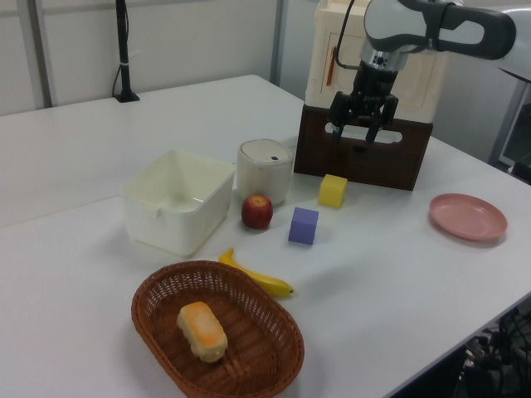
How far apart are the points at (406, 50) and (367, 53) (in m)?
0.12
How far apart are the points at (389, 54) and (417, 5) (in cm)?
17.8
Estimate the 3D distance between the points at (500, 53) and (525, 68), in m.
0.04
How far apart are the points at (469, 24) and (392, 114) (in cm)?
36.6
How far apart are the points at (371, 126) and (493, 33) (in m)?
0.42
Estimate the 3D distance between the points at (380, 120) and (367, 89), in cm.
9.9
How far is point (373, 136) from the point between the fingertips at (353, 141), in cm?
4.5
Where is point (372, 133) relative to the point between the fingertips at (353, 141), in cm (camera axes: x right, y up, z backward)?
4.3, 1.8, -0.6
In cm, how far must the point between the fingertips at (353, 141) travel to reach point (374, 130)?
5.0
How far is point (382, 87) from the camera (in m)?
0.95
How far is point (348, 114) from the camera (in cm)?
99.4
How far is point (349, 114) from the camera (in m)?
0.99
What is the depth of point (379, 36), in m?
0.79
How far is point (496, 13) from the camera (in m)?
0.65
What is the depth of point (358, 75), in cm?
96.8
